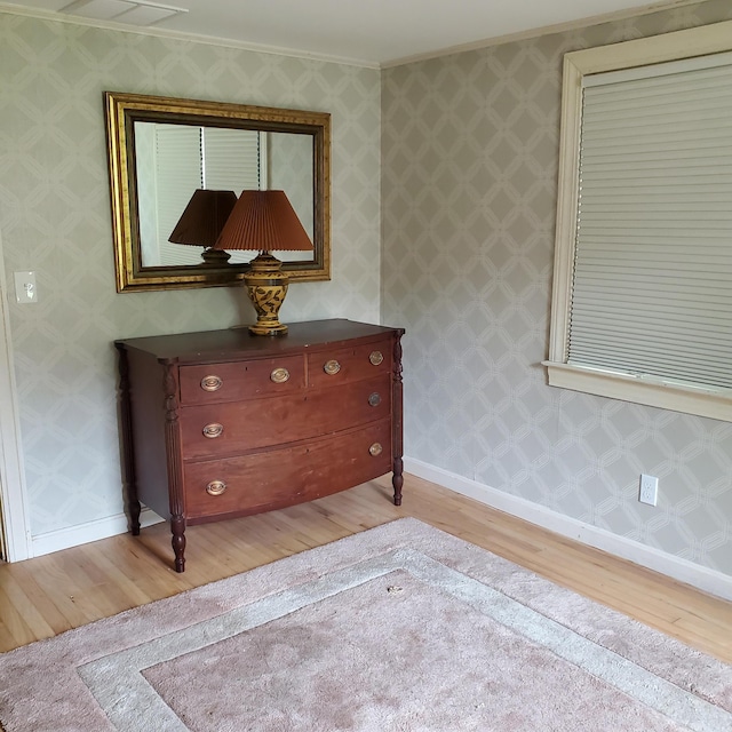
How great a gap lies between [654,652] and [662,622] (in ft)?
0.78

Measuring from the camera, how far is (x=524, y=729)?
6.66 feet

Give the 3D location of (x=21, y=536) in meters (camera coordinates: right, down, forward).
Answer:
(-1.47, 0.73, 3.06)

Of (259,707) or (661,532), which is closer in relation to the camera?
(259,707)

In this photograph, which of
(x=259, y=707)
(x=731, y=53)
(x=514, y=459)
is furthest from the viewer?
(x=514, y=459)

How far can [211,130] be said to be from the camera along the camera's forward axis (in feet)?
11.0

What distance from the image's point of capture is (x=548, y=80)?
10.3 ft

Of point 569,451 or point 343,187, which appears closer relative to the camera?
point 569,451

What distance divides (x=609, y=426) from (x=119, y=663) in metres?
2.12

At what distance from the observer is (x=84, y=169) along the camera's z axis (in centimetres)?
304

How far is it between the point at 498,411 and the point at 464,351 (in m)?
0.35

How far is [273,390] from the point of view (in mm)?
3068

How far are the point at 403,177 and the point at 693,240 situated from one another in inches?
66.5

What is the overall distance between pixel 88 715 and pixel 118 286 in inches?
69.5

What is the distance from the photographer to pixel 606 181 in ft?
9.77

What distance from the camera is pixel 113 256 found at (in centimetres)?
315

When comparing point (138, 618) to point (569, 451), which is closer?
point (138, 618)

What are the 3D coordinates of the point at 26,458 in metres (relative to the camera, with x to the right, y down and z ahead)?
(-1.43, 0.39, 3.04)

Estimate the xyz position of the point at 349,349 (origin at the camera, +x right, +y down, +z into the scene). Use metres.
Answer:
(-0.08, -0.08, 3.32)

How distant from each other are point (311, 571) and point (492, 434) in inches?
47.4

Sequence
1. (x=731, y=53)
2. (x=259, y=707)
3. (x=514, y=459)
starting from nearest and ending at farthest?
1. (x=259, y=707)
2. (x=731, y=53)
3. (x=514, y=459)

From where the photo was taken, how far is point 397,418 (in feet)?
11.9

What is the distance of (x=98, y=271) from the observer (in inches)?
123
